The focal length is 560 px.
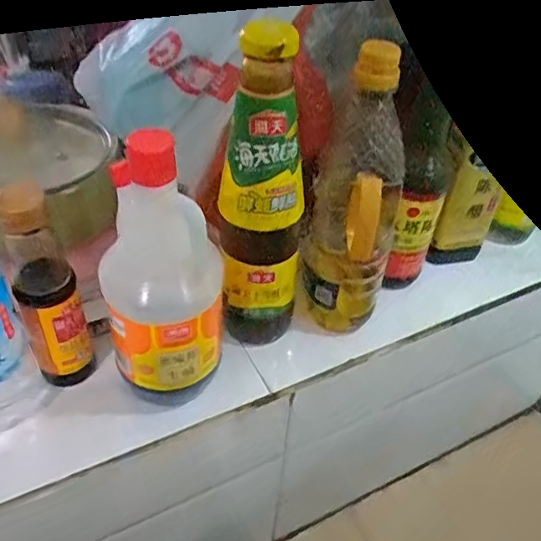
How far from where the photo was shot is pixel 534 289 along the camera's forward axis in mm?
596

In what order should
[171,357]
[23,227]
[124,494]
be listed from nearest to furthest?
1. [23,227]
2. [171,357]
3. [124,494]

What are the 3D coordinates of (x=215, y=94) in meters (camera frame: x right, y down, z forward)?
(-0.047, -0.150, 0.476)

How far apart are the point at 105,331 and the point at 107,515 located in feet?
0.52

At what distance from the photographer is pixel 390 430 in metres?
0.65

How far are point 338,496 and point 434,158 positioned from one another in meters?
0.45

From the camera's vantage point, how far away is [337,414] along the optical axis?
55.9cm

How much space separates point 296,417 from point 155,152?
293 millimetres

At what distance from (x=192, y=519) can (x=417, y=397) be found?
273 mm

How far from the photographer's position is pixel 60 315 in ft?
1.37

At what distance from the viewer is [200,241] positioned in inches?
14.28

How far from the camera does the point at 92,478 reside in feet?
1.41

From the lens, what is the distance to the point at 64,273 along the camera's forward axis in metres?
0.41

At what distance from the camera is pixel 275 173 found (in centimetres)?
39.2

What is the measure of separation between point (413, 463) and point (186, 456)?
0.41 m

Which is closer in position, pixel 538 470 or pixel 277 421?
pixel 277 421

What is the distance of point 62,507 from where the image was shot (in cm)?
43.7

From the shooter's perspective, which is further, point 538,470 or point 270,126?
point 538,470

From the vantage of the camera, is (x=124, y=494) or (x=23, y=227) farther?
(x=124, y=494)

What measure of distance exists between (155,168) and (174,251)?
5.7cm

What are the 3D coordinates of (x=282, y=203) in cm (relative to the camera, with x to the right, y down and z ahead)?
(0.9, -5.0, 41.1)

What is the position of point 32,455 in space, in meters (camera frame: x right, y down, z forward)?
(-0.179, 0.139, 0.421)

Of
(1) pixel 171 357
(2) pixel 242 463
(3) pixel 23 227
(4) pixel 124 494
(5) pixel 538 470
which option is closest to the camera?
(3) pixel 23 227
